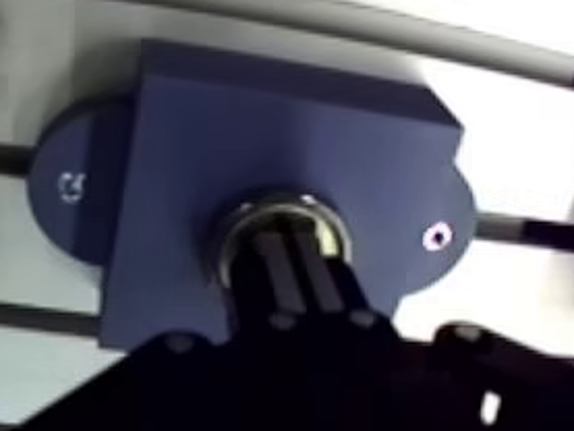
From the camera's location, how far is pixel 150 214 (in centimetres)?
17.8

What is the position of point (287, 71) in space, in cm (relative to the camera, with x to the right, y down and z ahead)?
(0.0, -3.3, 18.4)

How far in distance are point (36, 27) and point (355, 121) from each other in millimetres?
76

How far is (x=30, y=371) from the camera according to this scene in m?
0.228

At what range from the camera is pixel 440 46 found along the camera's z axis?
20.2cm

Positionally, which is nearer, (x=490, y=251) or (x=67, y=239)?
(x=67, y=239)

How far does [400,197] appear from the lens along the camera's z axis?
18.7cm

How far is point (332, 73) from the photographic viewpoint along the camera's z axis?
189mm

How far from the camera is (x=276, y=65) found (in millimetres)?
184

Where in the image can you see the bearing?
(280, 210)

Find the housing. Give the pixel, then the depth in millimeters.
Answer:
[278,164], 177 millimeters

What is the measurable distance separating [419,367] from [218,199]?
73 millimetres

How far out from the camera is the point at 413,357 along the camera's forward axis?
13.0 centimetres

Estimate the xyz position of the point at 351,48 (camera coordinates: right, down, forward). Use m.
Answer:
(0.016, -0.041, 0.193)

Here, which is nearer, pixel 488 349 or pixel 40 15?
pixel 488 349

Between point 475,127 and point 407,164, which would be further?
point 475,127

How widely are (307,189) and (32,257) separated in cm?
7.9

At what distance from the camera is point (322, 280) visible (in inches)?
6.23
